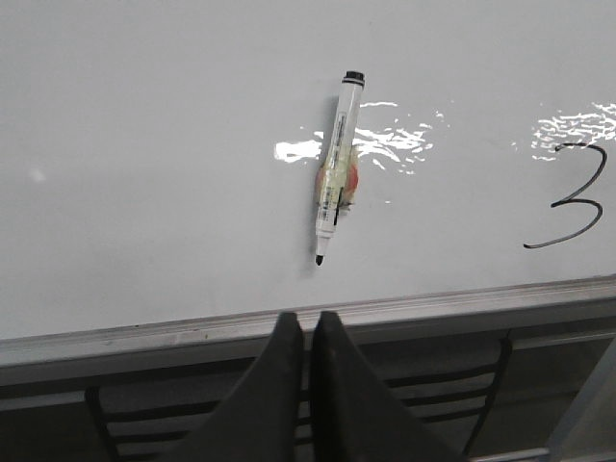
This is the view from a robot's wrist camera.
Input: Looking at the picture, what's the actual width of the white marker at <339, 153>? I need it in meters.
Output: 0.017 m.
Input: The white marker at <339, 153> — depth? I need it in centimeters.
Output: 33.1 cm.
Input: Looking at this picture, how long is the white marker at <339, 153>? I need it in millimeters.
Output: 135 mm.
